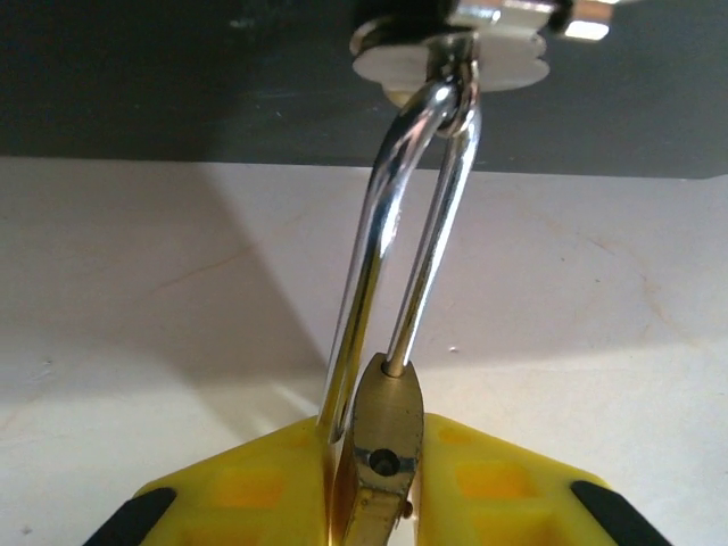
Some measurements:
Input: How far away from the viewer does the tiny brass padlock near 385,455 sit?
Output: about 0.072 m
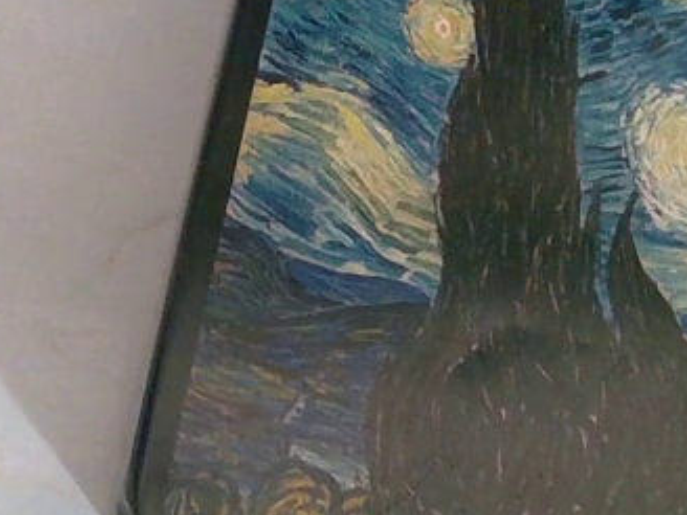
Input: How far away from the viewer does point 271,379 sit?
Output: about 0.126 m
